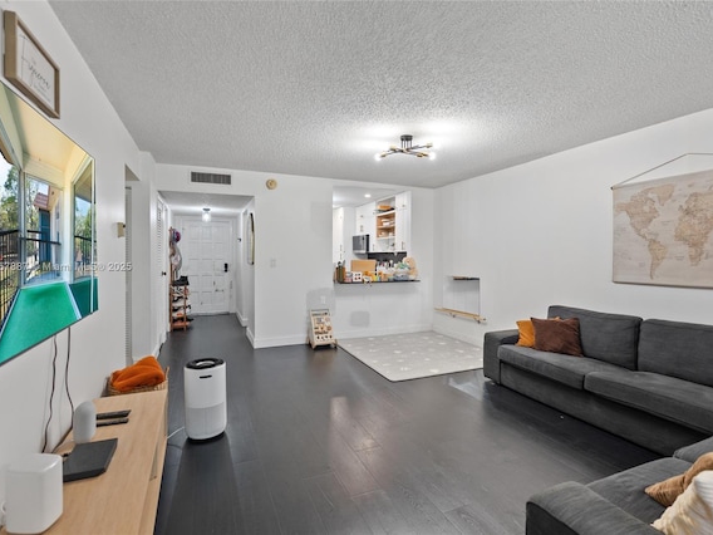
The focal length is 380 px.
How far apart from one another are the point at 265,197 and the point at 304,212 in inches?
24.2

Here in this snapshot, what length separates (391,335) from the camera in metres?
6.34

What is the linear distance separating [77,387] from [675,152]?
4.71 metres

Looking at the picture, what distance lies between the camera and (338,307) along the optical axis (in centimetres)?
620

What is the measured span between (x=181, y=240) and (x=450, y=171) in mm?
6377

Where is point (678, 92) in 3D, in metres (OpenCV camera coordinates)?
(2.34, -1.27, 2.64)

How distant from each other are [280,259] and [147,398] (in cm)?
351

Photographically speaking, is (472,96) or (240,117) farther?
(240,117)

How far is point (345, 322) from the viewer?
20.5 ft

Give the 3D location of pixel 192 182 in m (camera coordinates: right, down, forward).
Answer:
(-2.25, -1.17, 5.31)

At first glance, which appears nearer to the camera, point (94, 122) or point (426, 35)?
point (426, 35)

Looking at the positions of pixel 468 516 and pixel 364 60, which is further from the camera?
pixel 364 60

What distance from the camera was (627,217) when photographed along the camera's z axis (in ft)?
11.5

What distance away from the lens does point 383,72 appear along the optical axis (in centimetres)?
247

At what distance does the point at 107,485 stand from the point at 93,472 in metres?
0.11

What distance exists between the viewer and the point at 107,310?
9.16 ft

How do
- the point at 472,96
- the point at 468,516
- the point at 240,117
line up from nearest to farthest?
the point at 468,516
the point at 472,96
the point at 240,117

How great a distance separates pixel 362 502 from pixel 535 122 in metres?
3.28

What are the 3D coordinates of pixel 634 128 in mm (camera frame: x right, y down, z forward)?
(2594, -1293, 3398)

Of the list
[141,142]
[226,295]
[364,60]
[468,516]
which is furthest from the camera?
[226,295]

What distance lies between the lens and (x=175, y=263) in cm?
771

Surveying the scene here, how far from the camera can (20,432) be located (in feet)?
4.85

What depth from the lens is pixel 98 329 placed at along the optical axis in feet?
8.42
